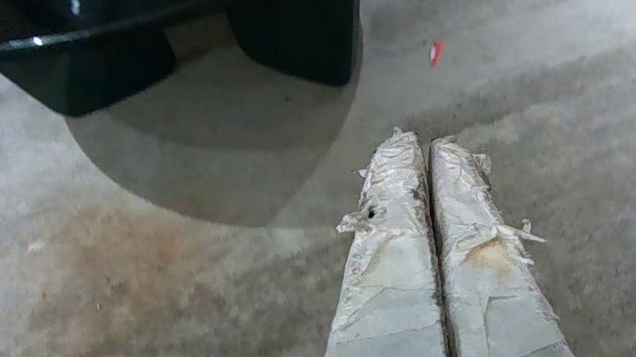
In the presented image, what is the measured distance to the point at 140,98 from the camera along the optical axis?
1.028 m

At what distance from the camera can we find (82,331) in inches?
30.81

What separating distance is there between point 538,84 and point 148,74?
2.439 ft

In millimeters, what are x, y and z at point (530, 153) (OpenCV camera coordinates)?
(359, -42, 809)

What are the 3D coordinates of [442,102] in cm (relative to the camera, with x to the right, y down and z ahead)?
(22.8, -13.8, 89.9)

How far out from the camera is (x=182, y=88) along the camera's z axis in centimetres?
102.6

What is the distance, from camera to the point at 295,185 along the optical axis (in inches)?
33.68

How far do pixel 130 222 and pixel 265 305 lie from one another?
0.941 ft

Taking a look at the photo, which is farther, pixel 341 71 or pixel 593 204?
pixel 341 71

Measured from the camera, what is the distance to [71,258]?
854 mm

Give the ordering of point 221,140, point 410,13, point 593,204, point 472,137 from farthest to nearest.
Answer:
1. point 410,13
2. point 221,140
3. point 472,137
4. point 593,204

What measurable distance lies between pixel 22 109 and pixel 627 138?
1.139m

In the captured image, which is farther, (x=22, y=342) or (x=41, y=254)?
(x=41, y=254)

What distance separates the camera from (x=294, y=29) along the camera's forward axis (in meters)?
0.861

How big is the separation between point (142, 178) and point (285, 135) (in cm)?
25.9

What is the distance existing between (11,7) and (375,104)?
57.7 cm

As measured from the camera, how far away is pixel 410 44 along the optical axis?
0.991m

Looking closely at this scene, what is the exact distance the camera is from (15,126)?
1.042m

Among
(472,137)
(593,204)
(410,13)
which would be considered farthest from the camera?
(410,13)

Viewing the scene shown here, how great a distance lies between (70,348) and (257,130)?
0.447m

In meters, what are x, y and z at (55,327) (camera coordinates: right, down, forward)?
(-0.387, 0.222, 0.794)

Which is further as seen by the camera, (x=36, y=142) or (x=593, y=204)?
(x=36, y=142)

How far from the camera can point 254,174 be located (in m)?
0.882
